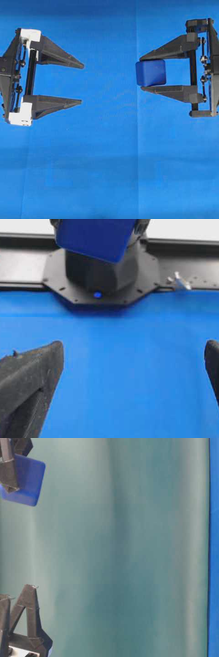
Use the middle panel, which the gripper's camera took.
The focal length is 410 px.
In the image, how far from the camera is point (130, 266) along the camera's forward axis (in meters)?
0.652

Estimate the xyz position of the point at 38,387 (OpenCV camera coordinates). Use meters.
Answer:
(-0.024, 0.020, 0.138)

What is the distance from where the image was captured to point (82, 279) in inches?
25.61

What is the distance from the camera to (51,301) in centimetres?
65.9

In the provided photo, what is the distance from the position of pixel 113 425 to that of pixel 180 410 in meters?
0.090

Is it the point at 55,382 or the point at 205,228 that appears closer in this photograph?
the point at 55,382

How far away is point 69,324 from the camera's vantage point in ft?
2.066

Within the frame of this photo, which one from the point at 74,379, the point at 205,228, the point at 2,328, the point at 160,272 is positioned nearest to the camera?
the point at 74,379

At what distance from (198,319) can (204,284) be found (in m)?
0.093

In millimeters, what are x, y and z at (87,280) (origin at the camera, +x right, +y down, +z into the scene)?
(-35, -76, 646)

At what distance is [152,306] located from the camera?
657 mm

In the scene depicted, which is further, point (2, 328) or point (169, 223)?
point (169, 223)

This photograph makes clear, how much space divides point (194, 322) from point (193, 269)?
0.145m

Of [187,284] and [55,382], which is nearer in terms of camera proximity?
[55,382]

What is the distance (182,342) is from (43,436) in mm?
249

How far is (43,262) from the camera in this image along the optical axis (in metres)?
0.753

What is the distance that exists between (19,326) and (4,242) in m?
0.241

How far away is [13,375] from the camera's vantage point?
4.67 inches

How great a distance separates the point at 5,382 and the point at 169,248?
71.5cm

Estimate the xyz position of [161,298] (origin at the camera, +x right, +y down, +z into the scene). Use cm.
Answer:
(8.5, -4.9, 66.4)

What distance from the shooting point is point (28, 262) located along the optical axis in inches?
29.64

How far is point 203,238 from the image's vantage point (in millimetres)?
851

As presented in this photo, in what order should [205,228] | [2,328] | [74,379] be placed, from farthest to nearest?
1. [205,228]
2. [2,328]
3. [74,379]
